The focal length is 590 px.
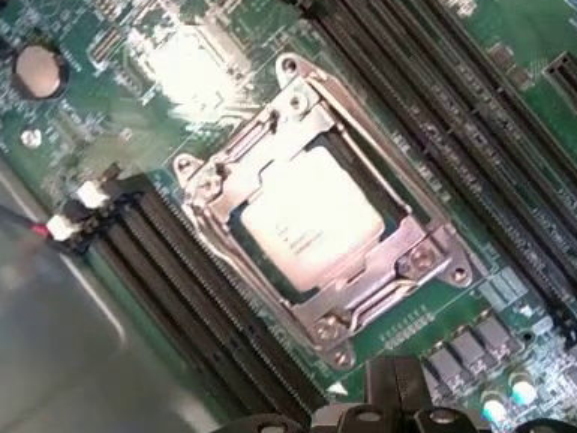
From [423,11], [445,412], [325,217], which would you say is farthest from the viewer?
[325,217]

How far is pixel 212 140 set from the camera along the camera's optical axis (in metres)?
0.225

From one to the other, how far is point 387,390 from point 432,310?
8.6cm

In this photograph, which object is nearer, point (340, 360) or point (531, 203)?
point (531, 203)

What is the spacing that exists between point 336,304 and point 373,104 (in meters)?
0.073

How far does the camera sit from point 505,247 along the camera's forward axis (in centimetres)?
19.0

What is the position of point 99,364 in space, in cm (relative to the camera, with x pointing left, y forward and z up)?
(7.0, 22.9, -5.6)

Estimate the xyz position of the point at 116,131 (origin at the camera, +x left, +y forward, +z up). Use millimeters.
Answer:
(67, 238, 34)

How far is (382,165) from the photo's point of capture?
0.202m

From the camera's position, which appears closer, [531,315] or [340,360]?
[531,315]

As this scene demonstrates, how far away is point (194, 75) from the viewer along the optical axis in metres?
0.222

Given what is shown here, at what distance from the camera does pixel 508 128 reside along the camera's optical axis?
18.6 centimetres

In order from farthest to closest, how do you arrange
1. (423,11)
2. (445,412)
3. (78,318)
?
(78,318)
(423,11)
(445,412)

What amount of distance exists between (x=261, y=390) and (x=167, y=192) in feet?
0.285

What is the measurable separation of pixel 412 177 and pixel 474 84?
0.037 metres

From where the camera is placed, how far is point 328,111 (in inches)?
7.97

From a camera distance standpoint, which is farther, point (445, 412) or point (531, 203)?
point (531, 203)

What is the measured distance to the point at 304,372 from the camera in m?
0.230

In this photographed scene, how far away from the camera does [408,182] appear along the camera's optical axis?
197mm

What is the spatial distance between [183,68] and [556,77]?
0.131 metres

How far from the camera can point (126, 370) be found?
0.776ft

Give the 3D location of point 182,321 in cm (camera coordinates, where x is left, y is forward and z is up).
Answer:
(4.2, 24.2, -4.2)

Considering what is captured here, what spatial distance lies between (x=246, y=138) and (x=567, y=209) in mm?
113
